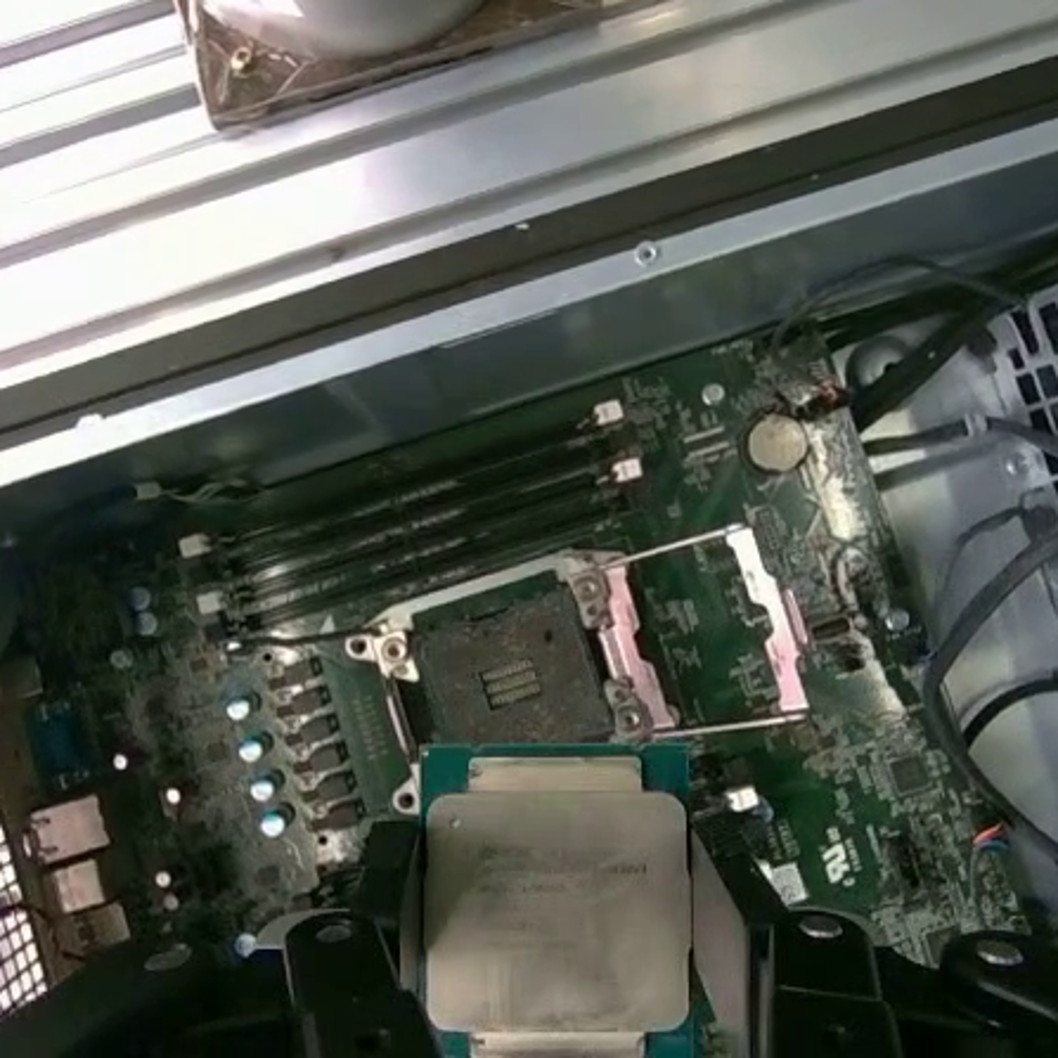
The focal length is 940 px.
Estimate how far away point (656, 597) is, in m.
0.328
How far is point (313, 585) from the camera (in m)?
0.330
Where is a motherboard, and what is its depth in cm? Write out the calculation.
Position in the image: (633, 559)
Edges: (44, 850), (917, 630)
Apparent size = √((917 - 44)² + (850 - 630)²) = 900 px
Real size ≈ 29.8 cm
Distance from the camera = focal length × real size / apparent size = 940 × 29.8 / 900 = 31.1 cm
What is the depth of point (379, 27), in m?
0.342
